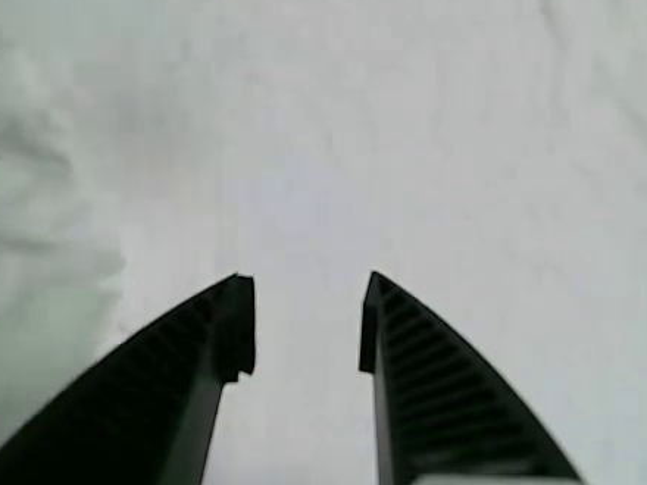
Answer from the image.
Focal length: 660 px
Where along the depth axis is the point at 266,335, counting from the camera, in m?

about 0.218 metres

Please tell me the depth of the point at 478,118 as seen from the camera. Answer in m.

about 0.202 metres

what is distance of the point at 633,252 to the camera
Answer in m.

about 0.206 metres

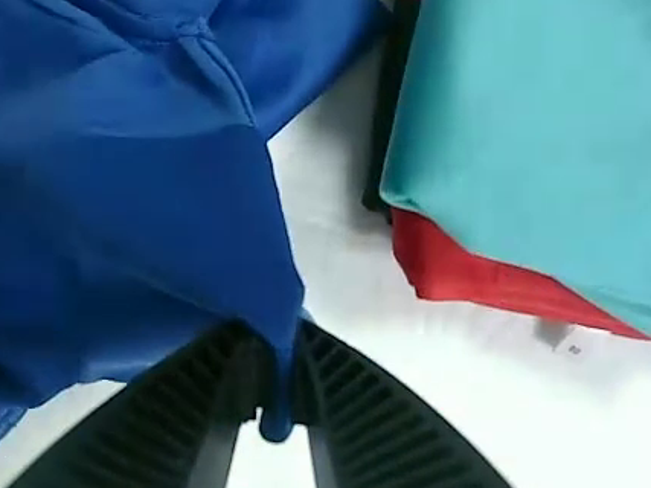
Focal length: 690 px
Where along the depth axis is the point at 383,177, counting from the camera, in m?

about 0.216 metres

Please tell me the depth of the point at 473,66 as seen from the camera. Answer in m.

about 0.213 metres

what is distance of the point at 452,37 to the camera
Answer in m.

about 0.215 metres

